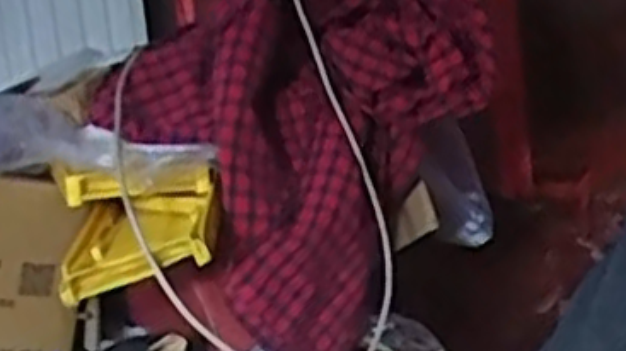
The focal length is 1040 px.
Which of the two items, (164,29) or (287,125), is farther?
(164,29)

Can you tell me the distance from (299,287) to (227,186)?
0.299 ft

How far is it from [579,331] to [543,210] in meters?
1.389

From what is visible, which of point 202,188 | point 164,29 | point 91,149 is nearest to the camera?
point 202,188

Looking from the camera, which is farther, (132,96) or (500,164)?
(500,164)

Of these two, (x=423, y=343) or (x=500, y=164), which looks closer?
(x=423, y=343)

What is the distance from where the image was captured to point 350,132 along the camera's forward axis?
0.837 metres

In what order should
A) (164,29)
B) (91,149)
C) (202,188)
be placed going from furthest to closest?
(164,29)
(91,149)
(202,188)

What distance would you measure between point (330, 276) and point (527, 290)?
92.5 centimetres

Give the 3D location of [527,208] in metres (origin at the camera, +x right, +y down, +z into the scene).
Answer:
(0.325, 0.051, 1.595)

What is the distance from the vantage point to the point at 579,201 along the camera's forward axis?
1594 millimetres

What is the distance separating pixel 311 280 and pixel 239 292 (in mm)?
57

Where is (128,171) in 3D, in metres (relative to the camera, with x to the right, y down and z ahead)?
(-0.128, -0.003, 0.720)

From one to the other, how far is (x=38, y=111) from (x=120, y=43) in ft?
1.853

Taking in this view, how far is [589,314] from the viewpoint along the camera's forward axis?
26.1 centimetres

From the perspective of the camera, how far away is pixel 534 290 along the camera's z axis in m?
1.649

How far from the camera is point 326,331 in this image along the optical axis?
31.75 inches

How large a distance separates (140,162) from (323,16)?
22.3 cm

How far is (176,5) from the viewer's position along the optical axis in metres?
1.500

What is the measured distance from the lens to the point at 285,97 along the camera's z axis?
0.836 meters

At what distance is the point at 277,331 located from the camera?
76.1 centimetres

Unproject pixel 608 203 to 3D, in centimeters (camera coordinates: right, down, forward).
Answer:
(44.8, 4.3, 160.6)

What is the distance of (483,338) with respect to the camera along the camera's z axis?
1611mm
